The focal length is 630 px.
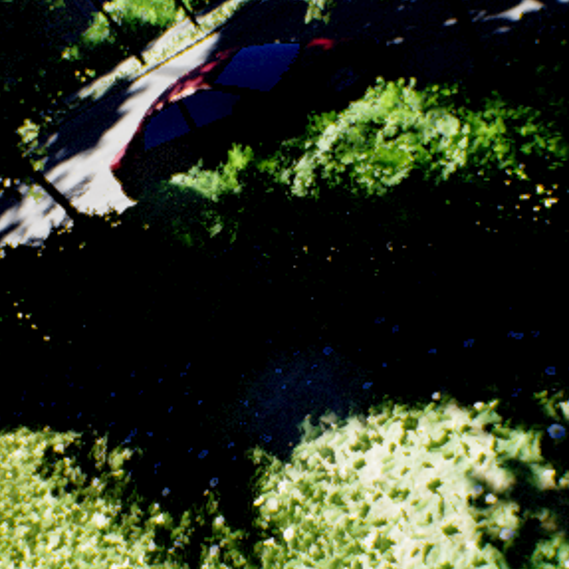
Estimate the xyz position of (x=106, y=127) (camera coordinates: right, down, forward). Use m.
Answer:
(-5.36, -4.68, 18.46)

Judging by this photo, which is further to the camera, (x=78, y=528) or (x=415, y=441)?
(x=78, y=528)

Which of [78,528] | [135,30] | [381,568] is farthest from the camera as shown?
[135,30]

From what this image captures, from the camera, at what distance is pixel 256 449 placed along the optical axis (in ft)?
18.1

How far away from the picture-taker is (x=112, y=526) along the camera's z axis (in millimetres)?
5652

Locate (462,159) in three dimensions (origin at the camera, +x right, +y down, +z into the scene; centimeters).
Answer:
(121, -87, 450)

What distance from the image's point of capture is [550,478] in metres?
4.02

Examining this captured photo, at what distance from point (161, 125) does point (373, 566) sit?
7631 millimetres

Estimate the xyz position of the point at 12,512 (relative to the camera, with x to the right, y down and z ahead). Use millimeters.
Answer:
(-2985, 2486, 6712)

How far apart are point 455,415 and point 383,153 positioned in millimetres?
1968

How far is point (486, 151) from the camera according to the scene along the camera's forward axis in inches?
176

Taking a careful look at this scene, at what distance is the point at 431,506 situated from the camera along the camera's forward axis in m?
4.27

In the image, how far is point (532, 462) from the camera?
414 centimetres

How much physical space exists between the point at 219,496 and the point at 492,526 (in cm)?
225

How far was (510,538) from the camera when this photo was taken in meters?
3.84

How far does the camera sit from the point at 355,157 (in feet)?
15.9

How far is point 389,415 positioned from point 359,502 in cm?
76

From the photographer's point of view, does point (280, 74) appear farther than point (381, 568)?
Yes

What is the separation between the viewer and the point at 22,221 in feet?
54.2

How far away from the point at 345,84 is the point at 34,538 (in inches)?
261

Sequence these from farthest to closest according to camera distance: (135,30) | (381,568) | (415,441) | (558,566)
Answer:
(135,30) → (415,441) → (381,568) → (558,566)

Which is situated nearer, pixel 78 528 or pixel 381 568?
pixel 381 568

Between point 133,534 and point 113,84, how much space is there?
19393 mm
